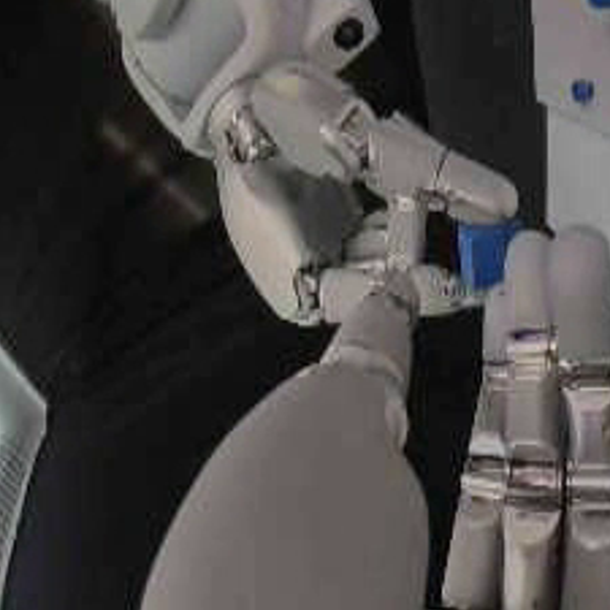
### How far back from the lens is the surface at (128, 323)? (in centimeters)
About 143.6 centimeters.

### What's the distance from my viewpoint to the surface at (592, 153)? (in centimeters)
Depth: 22.3 centimeters.

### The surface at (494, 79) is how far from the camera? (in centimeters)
Estimated at 35.4 centimeters.

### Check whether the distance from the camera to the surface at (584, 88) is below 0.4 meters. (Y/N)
Y

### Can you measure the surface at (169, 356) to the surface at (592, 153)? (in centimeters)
About 130.7 centimeters apart.

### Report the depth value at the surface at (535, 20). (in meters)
0.228 meters.

